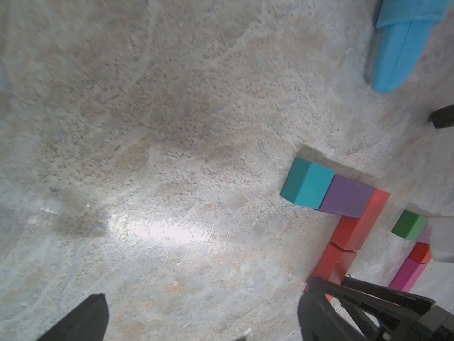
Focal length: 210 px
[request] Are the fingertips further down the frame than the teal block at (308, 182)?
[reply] yes
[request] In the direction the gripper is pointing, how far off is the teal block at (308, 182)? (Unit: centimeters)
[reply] 6.7
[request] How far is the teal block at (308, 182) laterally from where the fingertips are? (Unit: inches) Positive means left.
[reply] -2.9
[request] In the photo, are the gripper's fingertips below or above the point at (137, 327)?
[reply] above
